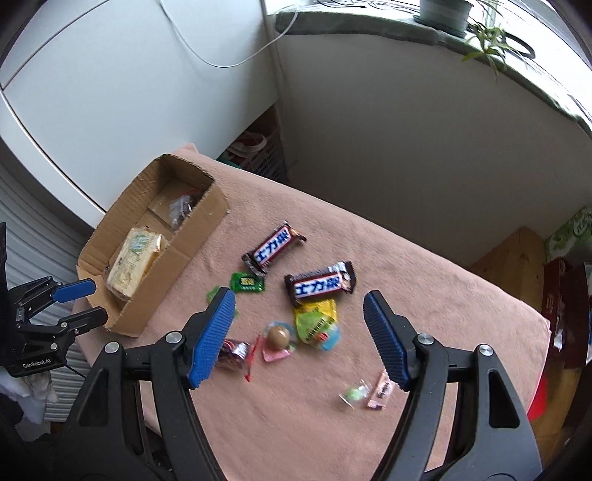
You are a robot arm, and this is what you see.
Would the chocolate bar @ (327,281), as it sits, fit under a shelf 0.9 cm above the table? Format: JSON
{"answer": false}
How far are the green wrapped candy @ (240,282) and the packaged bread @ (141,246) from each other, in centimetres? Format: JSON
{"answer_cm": 16.0}
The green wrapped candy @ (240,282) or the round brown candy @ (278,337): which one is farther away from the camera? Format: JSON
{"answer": "green wrapped candy"}
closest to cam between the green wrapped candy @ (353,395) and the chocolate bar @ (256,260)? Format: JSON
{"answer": "green wrapped candy"}
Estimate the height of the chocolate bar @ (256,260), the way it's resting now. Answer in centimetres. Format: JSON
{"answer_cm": 2.0}
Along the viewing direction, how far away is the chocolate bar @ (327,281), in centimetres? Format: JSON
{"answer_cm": 24.7}
